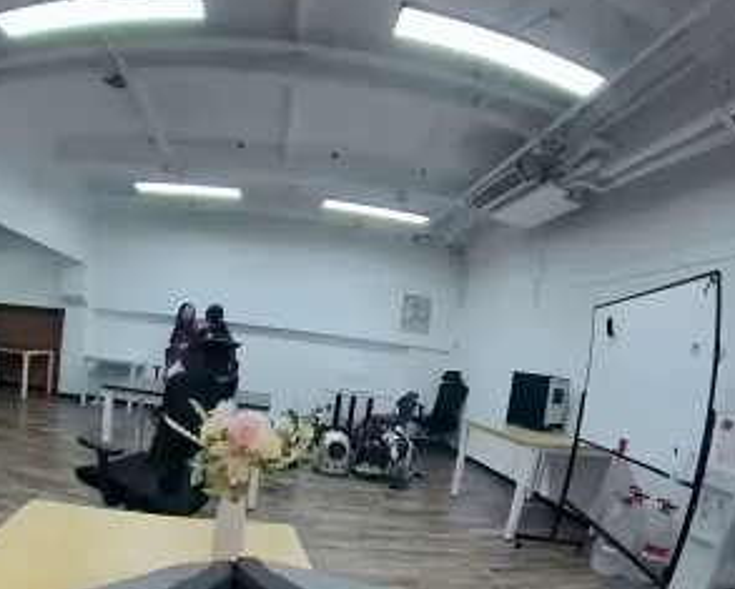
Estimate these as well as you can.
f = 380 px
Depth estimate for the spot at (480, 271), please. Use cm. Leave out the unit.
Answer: 617.1
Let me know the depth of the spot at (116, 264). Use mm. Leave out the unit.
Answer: 4762
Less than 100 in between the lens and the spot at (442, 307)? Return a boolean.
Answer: False
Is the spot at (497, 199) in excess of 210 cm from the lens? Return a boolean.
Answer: True
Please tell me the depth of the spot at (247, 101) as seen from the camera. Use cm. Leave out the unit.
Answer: 357.0
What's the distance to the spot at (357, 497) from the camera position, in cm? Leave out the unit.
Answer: 310.9
